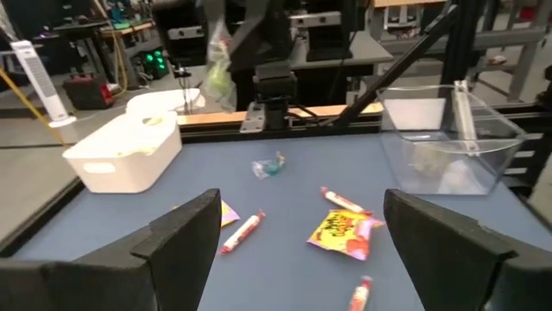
> width of the white bin at [119, 159]?
(a) 20.4 cm (b) 14.5 cm
a
> What's the z-distance of the white bin at [119, 159] from the camera?
(a) 27.9 cm (b) 45.6 cm
b
